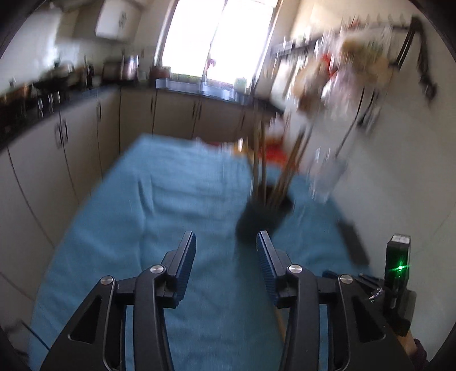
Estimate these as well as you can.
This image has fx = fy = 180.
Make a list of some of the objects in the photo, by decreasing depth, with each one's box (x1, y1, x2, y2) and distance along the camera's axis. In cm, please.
1. white kitchen cabinet: [193, 98, 242, 142], 139.5 cm
2. white kitchen cabinet: [153, 91, 199, 140], 133.7 cm
3. white kitchen cabinet: [120, 88, 156, 152], 126.4 cm
4. white kitchen cabinet: [97, 89, 120, 175], 101.6 cm
5. clear plastic cup: [309, 148, 347, 204], 50.5 cm
6. dark cylindrical holder: [236, 186, 294, 244], 27.9 cm

